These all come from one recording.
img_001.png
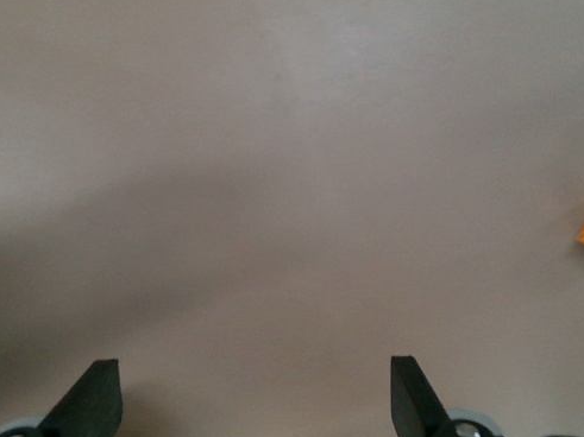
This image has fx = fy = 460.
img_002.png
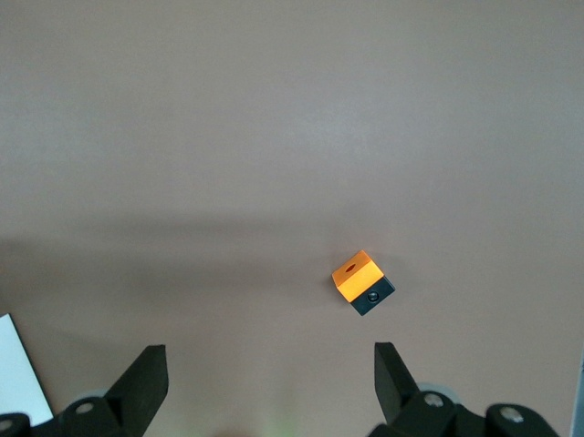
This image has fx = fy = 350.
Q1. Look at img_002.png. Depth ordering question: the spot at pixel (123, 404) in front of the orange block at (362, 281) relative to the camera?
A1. Yes

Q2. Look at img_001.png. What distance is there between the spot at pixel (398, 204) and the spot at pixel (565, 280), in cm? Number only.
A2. 24.1

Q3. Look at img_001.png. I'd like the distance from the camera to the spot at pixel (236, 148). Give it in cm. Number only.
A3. 51.2

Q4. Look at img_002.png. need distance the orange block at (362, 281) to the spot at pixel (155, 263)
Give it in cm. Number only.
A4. 36.3

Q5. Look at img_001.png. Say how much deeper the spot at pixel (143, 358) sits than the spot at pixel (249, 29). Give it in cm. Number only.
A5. 7.4

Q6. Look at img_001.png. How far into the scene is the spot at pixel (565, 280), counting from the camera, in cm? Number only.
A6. 58.2

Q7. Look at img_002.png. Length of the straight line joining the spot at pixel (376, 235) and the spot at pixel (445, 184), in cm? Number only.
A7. 14.8

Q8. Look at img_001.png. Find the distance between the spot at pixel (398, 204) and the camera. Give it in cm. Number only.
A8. 54.2

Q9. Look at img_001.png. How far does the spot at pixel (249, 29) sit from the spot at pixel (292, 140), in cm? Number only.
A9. 12.9

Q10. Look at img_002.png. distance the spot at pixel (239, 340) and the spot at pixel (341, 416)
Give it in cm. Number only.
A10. 25.0

